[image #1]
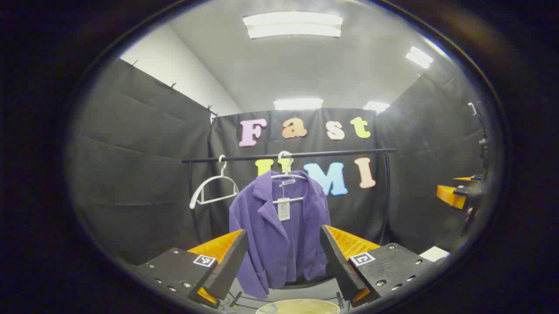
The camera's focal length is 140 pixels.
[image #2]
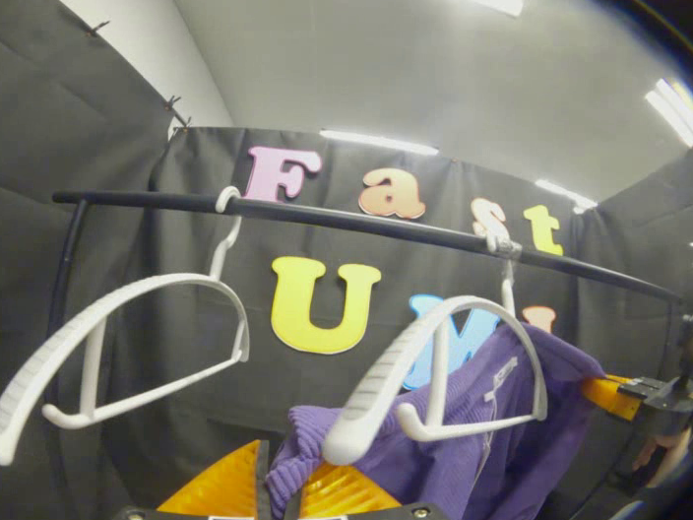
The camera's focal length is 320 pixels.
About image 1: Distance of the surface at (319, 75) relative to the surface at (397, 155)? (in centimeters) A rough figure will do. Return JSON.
{"value_cm": 216}

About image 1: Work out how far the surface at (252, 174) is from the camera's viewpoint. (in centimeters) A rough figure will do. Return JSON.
{"value_cm": 117}

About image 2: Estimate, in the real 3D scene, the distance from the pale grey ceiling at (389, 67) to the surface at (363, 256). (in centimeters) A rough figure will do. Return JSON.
{"value_cm": 196}

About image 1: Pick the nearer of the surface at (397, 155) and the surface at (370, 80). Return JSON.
{"value": "surface at (397, 155)"}

